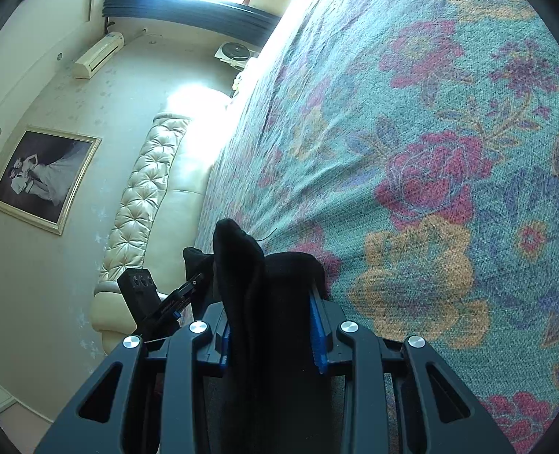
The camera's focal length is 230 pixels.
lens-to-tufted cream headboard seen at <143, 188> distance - 1215 mm.
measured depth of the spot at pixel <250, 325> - 85 mm.
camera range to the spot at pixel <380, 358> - 58 mm.
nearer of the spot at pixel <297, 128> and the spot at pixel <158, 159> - The spot at pixel <297, 128>.
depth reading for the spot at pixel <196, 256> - 315 mm.
